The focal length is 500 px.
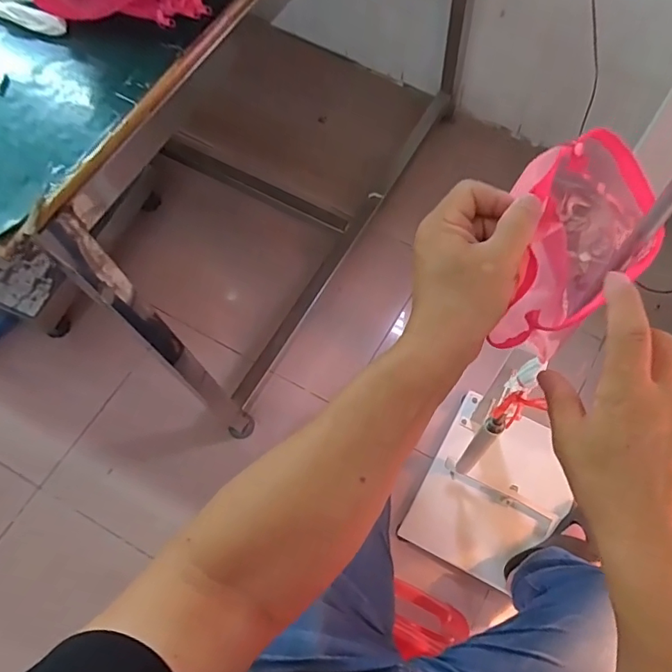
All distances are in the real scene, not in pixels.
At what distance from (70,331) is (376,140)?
1.10 meters

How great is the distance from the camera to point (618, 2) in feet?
3.22

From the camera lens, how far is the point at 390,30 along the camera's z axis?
1676 mm

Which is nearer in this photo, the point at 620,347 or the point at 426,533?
the point at 620,347

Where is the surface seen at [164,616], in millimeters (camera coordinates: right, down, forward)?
(-92, 153, 264)

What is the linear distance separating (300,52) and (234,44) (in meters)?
0.20

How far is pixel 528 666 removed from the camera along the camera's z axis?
47.1 centimetres

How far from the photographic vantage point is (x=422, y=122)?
155.0 centimetres

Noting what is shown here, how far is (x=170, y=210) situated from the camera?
159.8cm

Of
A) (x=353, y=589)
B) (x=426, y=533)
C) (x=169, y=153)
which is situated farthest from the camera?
(x=169, y=153)

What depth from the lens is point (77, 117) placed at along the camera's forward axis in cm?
57.9

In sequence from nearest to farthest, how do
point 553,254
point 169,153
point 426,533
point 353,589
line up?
1. point 553,254
2. point 353,589
3. point 426,533
4. point 169,153

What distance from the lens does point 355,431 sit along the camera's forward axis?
0.32 m

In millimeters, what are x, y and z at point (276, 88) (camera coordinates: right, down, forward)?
(-162, -718, 1627)

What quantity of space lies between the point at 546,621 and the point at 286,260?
1503 millimetres

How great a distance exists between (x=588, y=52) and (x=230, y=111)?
3.212 feet

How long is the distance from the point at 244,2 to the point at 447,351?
0.54 m

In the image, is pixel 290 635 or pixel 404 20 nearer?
pixel 290 635

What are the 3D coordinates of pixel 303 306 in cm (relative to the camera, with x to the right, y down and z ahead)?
(-7.1, -6.2, 125.6)

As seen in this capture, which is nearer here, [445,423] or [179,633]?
[179,633]

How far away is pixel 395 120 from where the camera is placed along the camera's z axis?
1739 millimetres

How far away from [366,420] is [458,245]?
12.8 centimetres

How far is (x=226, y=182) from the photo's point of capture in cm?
166.7
